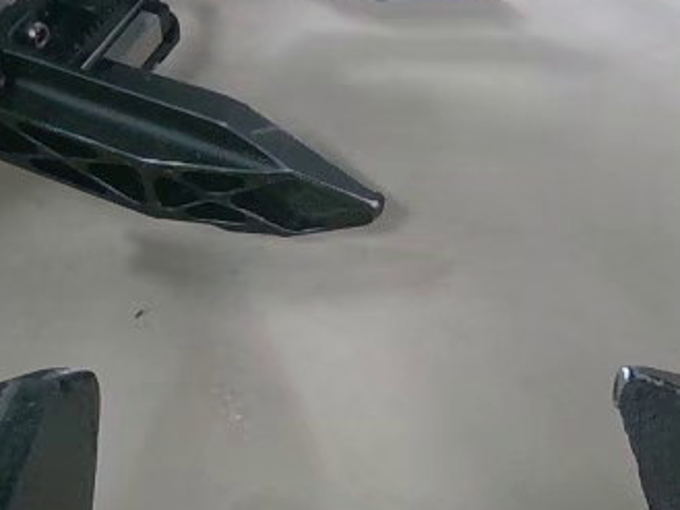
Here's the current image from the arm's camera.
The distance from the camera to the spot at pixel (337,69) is 21.0 cm.
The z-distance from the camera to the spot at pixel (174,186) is 14.8 cm.
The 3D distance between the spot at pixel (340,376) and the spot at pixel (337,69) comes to 10.1 cm.
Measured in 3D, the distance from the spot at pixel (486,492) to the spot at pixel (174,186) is 7.7 cm.
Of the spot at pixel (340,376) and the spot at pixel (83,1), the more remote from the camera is the spot at pixel (83,1).
